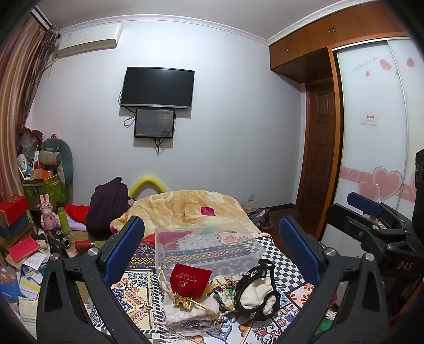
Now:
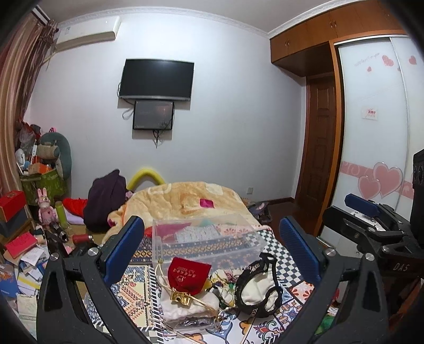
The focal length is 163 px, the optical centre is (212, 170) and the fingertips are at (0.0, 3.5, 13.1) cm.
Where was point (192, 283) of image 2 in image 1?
[194, 288]
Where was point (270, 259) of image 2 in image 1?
[268, 265]
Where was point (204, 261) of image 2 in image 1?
[205, 267]
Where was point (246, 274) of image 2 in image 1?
[245, 279]
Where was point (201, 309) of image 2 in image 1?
[202, 312]
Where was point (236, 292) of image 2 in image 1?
[235, 296]
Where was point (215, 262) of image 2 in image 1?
[215, 268]
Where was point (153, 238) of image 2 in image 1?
[156, 246]
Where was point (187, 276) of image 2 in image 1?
[189, 281]
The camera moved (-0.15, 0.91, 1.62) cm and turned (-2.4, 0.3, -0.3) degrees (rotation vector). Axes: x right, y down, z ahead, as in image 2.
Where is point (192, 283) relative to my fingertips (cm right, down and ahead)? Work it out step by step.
In image 1: (194, 288)
Lens distortion: too large to triangulate
Depth ≈ 21.8 cm
Right of the camera ≈ -3.2 cm
Down from the camera ≈ 18.4 cm
Offset = (right, down, depth) − fingertips = (-3.2, 18.4, 21.8) − (0.0, 3.5, 13.1) = (-3.2, 14.9, 8.7) cm
Between the fingers? no
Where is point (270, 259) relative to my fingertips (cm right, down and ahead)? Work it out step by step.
In image 1: (268, 265)
Lens distortion: too large to triangulate
Depth ≈ 30.1 cm
Right of the camera ≈ 12.5 cm
Down from the camera ≈ 19.2 cm
Offset = (right, down, depth) − fingertips = (12.5, 19.2, 30.1) − (0.0, 3.5, 13.1) = (12.5, 15.7, 17.0) cm
Between the fingers? no
